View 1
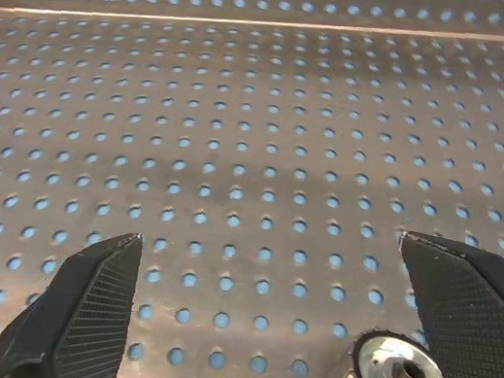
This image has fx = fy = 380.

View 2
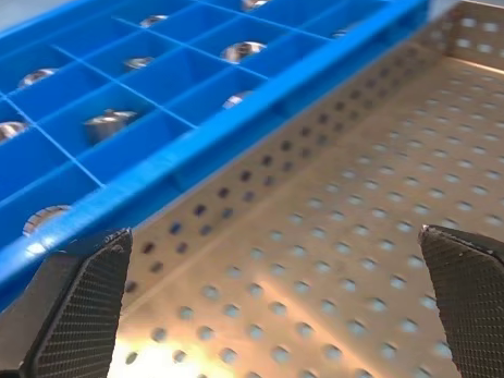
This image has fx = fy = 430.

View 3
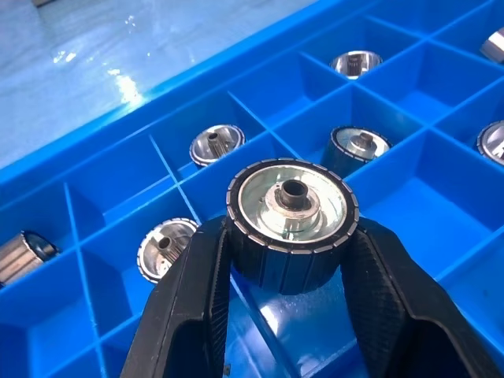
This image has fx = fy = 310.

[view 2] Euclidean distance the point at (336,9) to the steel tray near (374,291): 244 mm
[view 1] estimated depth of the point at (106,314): 75 mm
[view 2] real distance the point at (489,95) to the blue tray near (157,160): 254 mm
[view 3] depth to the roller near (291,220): 81 mm
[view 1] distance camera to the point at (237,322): 180 mm
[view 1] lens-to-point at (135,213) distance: 214 mm
